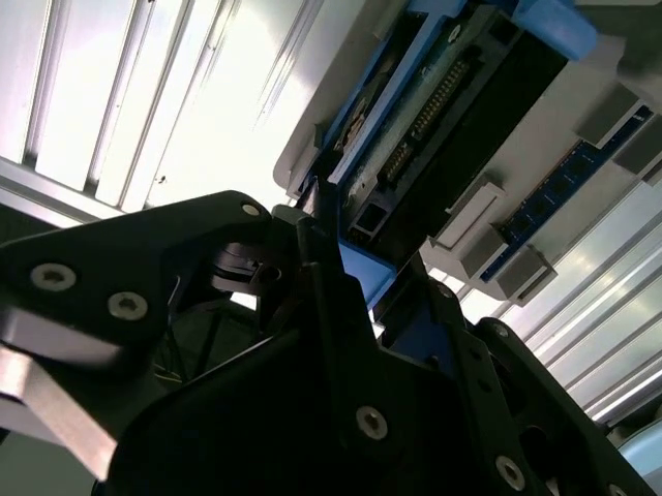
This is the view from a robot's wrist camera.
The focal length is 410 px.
<question>which one closer to camera, the spot at (434, 136) or the spot at (364, 329)?</question>
<answer>That's the spot at (364, 329).</answer>
<question>which one closer to camera, the spot at (61, 181) or the spot at (188, 47)?</question>
<answer>That's the spot at (188, 47).</answer>
<question>which one closer to camera, the spot at (74, 262) or the spot at (522, 282)?</question>
<answer>That's the spot at (74, 262).</answer>
